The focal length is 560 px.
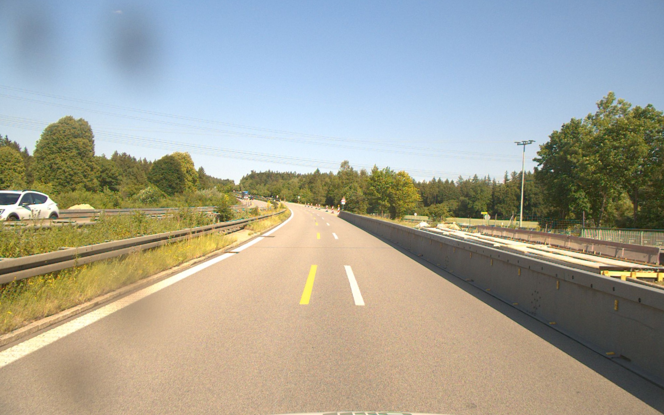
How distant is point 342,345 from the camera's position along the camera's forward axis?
620 centimetres

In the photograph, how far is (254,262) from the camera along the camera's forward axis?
1537cm

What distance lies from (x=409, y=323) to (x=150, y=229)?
8780 millimetres

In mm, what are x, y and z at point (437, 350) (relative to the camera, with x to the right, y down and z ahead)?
(1139, 1473, 6028)

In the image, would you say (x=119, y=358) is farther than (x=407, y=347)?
No

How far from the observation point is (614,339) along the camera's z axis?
5.90m

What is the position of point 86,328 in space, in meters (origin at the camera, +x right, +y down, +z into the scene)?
(-3.07, 1.44, 7.05)

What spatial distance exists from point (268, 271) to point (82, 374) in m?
8.19

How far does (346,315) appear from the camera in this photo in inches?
311

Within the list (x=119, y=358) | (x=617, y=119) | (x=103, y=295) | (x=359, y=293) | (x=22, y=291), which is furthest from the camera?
(x=617, y=119)

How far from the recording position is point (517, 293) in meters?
9.05

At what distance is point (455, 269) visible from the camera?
1335cm

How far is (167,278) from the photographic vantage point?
11.7 metres

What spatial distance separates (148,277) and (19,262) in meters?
3.66

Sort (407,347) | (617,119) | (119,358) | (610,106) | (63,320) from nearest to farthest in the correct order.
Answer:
(119,358) < (407,347) < (63,320) < (617,119) < (610,106)

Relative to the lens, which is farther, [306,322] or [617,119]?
[617,119]

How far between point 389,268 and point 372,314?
6.15 m

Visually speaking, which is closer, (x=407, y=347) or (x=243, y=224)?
(x=407, y=347)

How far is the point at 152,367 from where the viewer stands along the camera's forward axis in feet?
17.5

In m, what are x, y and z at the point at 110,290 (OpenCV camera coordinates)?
(-3.62, 1.30, 9.19)

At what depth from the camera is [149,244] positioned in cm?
1319

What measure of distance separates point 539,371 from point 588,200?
63.5 meters

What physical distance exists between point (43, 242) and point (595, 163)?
171ft
